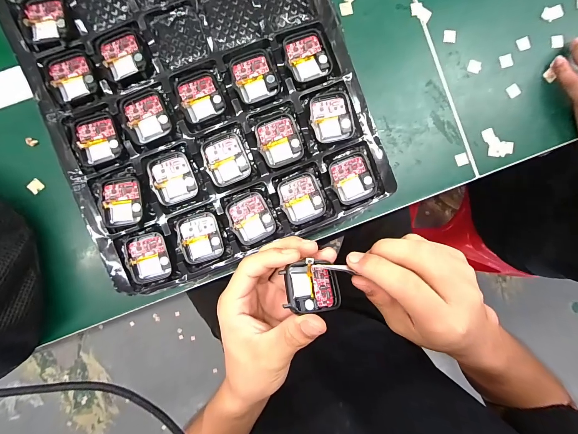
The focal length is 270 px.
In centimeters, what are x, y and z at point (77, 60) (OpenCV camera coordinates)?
(-18.5, -13.6, 23.8)

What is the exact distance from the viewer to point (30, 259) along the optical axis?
0.325 metres

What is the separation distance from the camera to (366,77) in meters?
0.362

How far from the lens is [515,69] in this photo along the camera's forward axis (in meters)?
0.368

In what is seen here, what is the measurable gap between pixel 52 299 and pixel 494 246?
81.5 centimetres

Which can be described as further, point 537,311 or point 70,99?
point 537,311

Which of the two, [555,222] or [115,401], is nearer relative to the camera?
[555,222]

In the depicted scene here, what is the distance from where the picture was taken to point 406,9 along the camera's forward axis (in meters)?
0.362

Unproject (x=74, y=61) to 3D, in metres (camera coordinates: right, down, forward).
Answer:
(-0.188, -0.136, 0.238)

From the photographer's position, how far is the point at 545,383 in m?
0.310

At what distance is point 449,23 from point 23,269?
0.618 metres

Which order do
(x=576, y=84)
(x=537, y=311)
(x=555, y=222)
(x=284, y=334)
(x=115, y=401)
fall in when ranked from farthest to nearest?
(x=537, y=311), (x=115, y=401), (x=555, y=222), (x=576, y=84), (x=284, y=334)

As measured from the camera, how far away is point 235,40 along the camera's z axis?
24.5 centimetres

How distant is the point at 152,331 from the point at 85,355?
249 mm

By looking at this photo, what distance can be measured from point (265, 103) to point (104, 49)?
14.8cm

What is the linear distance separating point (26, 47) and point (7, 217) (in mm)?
191

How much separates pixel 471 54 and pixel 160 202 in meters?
0.436

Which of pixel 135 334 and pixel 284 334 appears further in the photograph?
pixel 135 334

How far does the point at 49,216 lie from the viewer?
0.351 m

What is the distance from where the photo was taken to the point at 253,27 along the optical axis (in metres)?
0.246

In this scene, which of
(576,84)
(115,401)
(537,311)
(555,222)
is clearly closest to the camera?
(576,84)

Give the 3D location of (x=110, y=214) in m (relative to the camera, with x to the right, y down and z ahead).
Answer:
(-0.158, -0.002, 0.241)

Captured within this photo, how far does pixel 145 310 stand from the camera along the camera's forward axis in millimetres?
1056
